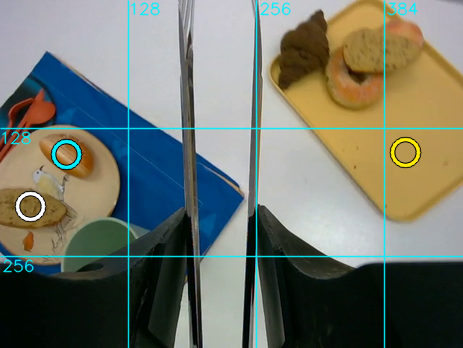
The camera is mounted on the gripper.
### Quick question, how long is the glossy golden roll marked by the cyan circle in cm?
7.4

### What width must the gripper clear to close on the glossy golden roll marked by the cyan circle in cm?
4.7

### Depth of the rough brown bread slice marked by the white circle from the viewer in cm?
39.5

